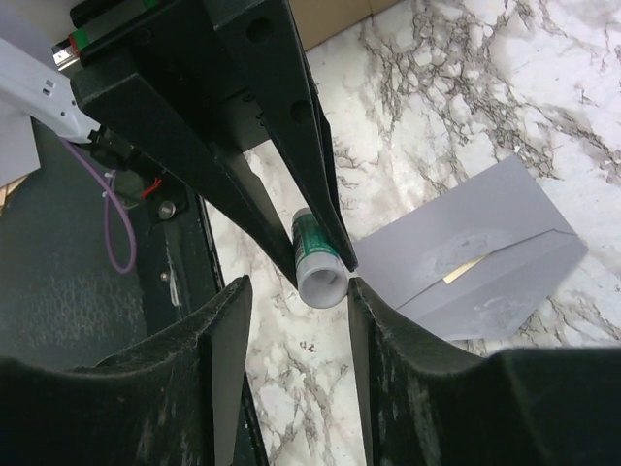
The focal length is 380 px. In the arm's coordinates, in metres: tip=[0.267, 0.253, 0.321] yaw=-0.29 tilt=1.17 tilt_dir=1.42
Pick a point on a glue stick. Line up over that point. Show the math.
Glue stick: at (320, 271)
Going straight down, the gripper lands at: (298, 285)
Offset right in the picture ≈ 0.009 m
Offset up in the picture ≈ 0.005 m
Picture right, in the arm's axes = (cos(yaw), sin(yaw)) = (cos(-0.29), sin(-0.29)) = (0.958, -0.286)
Picture up, in the arm's axes = (-sin(yaw), cos(yaw)) = (0.286, 0.958)
Move = offset right × picture right + offset up × picture up = 0.009 × (0.958, -0.286) + 0.005 × (0.286, 0.958) = (0.010, 0.002) m
Goal = tip + move = (0.267, 0.253) + (0.010, 0.002) = (0.277, 0.255) m
Length of the move = √(0.010² + 0.002²) = 0.010 m
Lined up before the move (within 0.02 m)? 0.010 < 0.02, so yes
